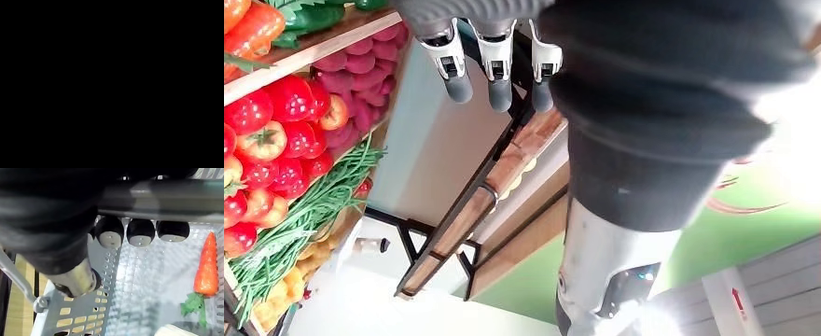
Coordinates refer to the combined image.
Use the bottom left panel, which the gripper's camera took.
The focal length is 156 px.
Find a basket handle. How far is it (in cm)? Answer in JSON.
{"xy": [197, 197], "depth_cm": 7.2}
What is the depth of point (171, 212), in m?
0.08
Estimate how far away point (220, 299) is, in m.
0.28
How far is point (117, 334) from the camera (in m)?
0.33
